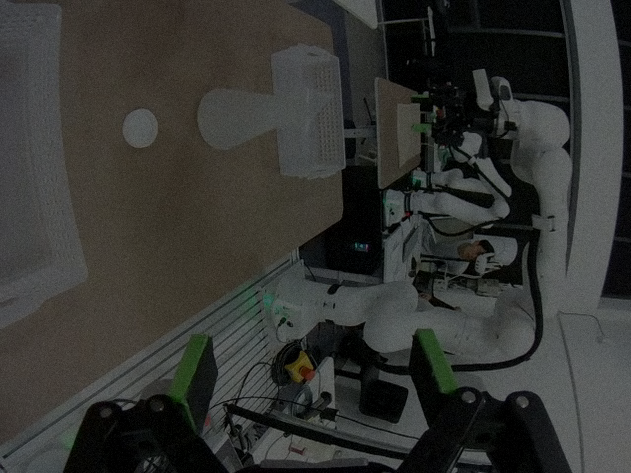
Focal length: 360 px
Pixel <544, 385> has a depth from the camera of 2.84 meters.
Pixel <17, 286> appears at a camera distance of 0.28 meters.
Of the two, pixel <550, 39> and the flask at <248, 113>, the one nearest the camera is the flask at <248, 113>.
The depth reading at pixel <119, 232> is 0.42 meters.
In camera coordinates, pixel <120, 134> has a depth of 0.41 meters.
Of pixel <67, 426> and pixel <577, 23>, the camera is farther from pixel <577, 23>.
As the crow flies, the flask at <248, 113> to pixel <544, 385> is 3.71 meters.
